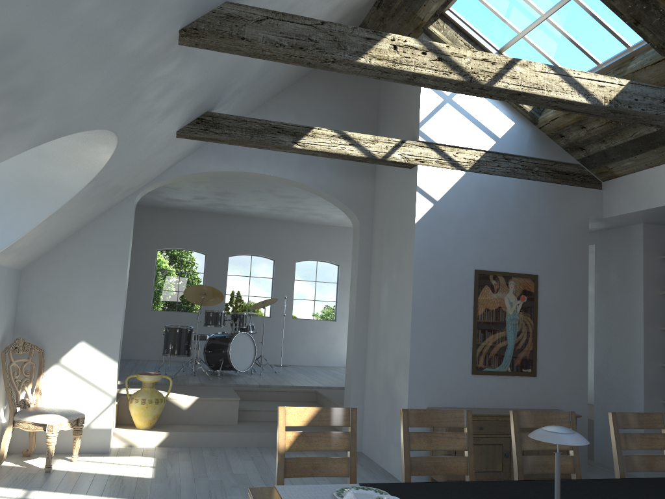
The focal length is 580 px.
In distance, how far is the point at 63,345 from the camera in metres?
5.92

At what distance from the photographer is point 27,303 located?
5866 millimetres

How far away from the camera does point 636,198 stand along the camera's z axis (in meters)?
5.89

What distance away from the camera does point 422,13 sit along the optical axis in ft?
18.8

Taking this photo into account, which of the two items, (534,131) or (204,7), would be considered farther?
(534,131)

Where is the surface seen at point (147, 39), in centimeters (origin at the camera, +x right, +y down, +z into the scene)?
(-100, -114, 313)

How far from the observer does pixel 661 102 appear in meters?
4.19

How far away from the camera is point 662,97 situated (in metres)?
4.19

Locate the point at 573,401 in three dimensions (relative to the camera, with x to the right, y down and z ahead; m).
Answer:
(2.51, 1.59, 6.00)

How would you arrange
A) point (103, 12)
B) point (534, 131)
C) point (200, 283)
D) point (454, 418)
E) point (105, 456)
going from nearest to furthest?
point (103, 12) < point (454, 418) < point (105, 456) < point (534, 131) < point (200, 283)

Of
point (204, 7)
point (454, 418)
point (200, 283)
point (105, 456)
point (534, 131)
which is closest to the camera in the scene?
point (204, 7)

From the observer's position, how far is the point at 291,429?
6.93 m

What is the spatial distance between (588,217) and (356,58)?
3.87m

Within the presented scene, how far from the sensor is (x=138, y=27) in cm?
293

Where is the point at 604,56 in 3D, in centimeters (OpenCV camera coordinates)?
(249, -177, 527)

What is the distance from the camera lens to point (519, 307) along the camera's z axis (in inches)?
234

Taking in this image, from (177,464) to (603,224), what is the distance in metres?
5.34

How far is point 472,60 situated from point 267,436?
474cm

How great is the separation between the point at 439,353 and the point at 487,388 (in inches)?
24.9

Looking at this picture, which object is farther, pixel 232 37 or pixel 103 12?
pixel 232 37

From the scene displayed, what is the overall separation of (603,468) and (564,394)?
4.23 feet

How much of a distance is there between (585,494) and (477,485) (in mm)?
515
